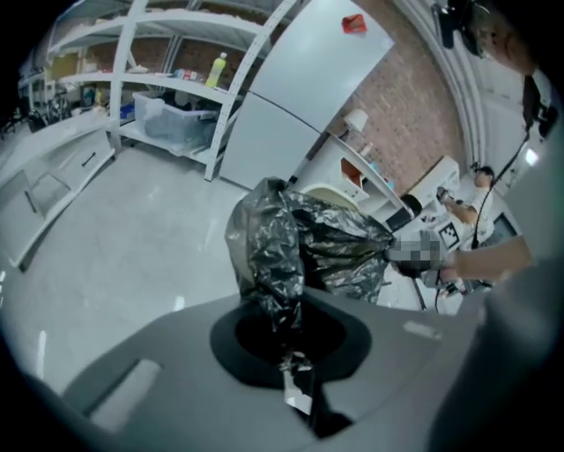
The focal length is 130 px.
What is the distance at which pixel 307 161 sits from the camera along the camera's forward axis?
1.512 metres

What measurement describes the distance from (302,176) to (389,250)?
4.628 ft

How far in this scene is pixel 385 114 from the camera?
3.447 feet

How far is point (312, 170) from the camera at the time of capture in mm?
1351

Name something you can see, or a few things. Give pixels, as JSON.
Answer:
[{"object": "film", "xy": [273, 265]}, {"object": "white lidded bin", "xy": [339, 199]}]

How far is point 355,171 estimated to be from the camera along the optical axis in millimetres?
1155

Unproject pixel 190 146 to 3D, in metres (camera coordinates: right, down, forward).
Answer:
(-0.643, -0.521, 0.740)

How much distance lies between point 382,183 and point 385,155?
78.0 cm

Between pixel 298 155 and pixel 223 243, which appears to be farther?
pixel 298 155

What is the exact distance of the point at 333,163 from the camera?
103.0 centimetres

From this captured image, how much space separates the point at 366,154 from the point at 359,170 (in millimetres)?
540

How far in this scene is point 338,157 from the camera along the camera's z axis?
98.2 cm

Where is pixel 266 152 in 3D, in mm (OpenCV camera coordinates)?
(-118, -489, 865)

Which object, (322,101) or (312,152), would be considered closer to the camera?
(322,101)

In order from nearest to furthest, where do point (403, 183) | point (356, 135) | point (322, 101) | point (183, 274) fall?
point (183, 274) → point (322, 101) → point (356, 135) → point (403, 183)

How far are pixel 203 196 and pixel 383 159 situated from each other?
2171 millimetres

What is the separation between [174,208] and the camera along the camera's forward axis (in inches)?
27.05

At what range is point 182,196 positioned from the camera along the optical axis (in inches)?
30.12
